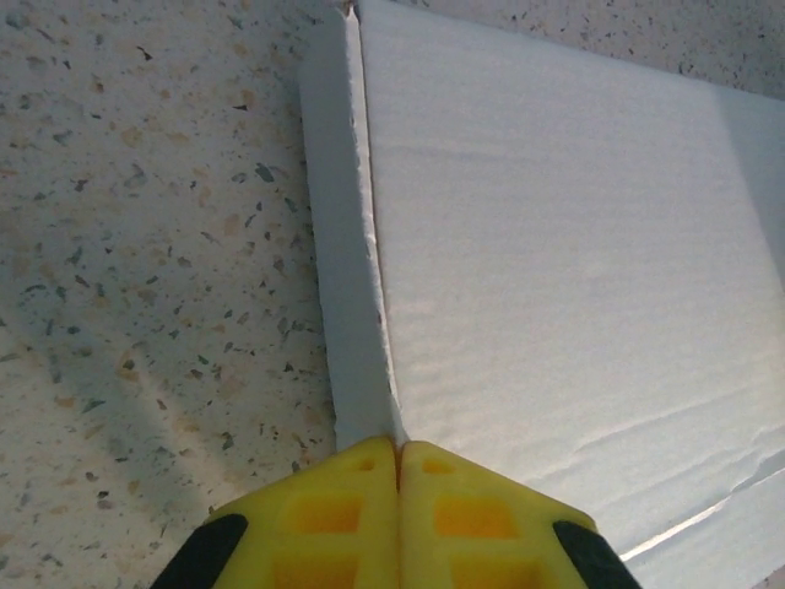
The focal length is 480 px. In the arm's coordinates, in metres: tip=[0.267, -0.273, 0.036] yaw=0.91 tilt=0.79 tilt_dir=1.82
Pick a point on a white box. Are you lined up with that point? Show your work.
White box: pixel (548, 221)
Spot straight below the gripper: (347, 448)
Gap right in the image: about 0.057 m
Gap up in the image: about 0.061 m
Image right, in the arm's axes = (cos(yaw), sin(yaw)) = (cos(0.91), sin(0.91)) = (0.614, 0.790)
Image up, in the arm's axes = (-sin(yaw), cos(yaw)) = (-0.790, 0.614)
Move = gap right * image right + gap up * image up = 0.057 * (0.614, 0.790) + 0.061 * (-0.790, 0.614) = (-0.013, 0.082) m
New position = tip + move = (0.267, -0.273) + (-0.013, 0.082) = (0.254, -0.191) m
Length of the move = sqrt((-0.013)^2 + 0.082^2) = 0.083 m
Lined up (within 0.02 m)? 0.083 >= 0.02, so no
